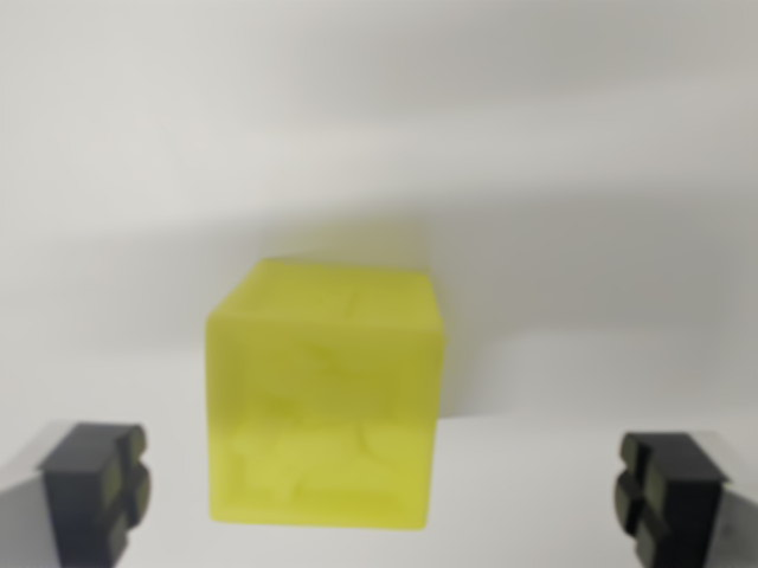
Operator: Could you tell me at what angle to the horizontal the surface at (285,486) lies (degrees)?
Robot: Roughly 2 degrees
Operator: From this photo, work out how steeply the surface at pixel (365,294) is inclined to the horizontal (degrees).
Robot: Roughly 90 degrees
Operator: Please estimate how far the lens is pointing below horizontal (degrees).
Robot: Roughly 74 degrees
